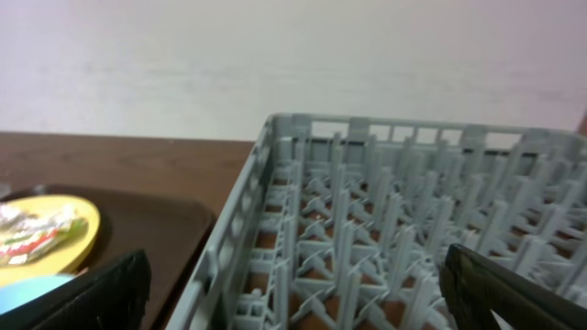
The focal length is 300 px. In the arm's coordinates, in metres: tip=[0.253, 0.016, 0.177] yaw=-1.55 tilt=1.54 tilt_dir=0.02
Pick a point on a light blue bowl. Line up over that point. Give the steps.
Light blue bowl: pixel (23, 291)
Spot straight below the gripper: below the image
Error right in the image ~ -0.220 m
Error up in the image ~ 0.100 m
Image right, in the arm's axes = (cos(yaw), sin(yaw)) = (cos(-1.55), sin(-1.55)) = (0.021, -1.000)
Image up, in the arm's axes = (-sin(yaw), cos(yaw)) = (1.000, 0.021)
Move = error right * image right + error up * image up = -0.220 * (0.021, -1.000) + 0.100 * (1.000, 0.021) = (0.095, 0.222) m
Goal = tip + move = (0.253, 0.016) + (0.095, 0.222) = (0.348, 0.238) m
Distance to move = sqrt(0.095**2 + 0.222**2) = 0.241 m
Lined up before moving (within 0.02 m)? 0.241 >= 0.02, so no
